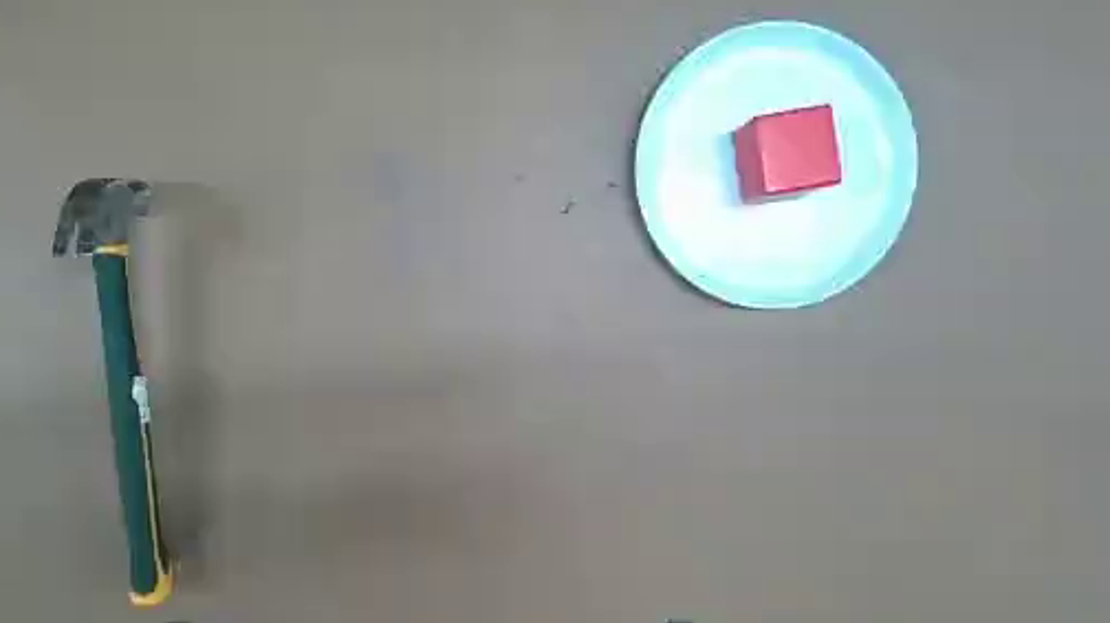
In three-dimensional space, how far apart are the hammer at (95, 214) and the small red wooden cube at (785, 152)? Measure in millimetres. approx. 415 millimetres
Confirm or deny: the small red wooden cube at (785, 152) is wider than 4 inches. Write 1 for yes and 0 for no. 0
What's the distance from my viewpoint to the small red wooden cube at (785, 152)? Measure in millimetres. approx. 520 millimetres
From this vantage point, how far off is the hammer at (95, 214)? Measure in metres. approx. 0.498 metres
